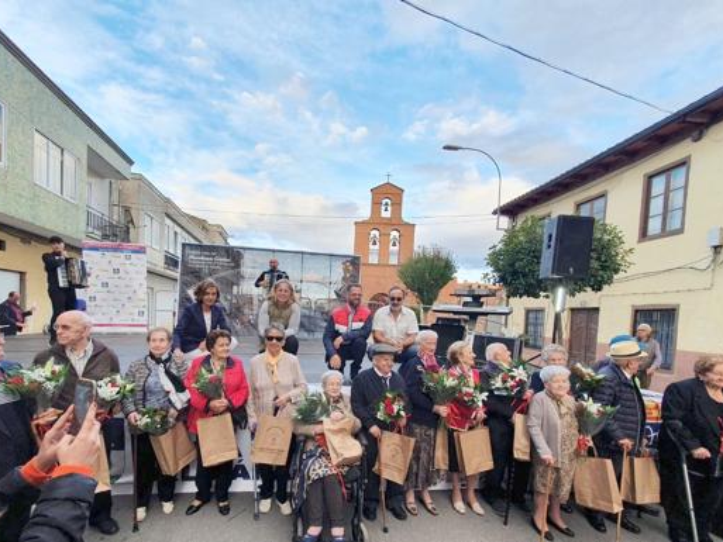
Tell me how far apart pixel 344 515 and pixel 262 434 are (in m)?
0.96

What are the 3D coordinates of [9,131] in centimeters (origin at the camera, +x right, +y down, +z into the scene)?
(-946, -374, 983)

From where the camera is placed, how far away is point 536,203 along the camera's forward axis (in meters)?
18.4

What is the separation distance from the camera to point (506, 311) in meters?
9.87

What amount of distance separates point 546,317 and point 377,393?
1478 cm

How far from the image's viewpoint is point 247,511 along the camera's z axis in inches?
141

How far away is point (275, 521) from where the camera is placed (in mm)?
3475

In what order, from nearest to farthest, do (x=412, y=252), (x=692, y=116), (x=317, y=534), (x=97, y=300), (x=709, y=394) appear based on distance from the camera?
(x=317, y=534), (x=709, y=394), (x=97, y=300), (x=692, y=116), (x=412, y=252)

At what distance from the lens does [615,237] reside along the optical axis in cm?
1106

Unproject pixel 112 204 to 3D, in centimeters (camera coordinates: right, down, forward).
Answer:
(-1300, -344, 1944)

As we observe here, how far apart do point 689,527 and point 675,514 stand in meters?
0.12

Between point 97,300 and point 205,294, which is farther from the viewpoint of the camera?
point 97,300

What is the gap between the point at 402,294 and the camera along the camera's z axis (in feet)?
17.0

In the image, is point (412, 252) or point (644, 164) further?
point (412, 252)

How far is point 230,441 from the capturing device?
342cm

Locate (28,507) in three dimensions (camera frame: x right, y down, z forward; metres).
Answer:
(-1.42, 1.01, 1.56)

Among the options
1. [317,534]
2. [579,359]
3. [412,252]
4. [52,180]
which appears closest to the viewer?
[317,534]

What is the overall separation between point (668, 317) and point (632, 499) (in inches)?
380

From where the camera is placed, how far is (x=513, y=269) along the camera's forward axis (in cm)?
1166

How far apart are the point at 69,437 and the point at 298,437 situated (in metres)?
2.35

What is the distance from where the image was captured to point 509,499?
3692 millimetres

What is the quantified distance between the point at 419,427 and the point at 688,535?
8.08ft

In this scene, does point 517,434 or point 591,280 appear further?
point 591,280
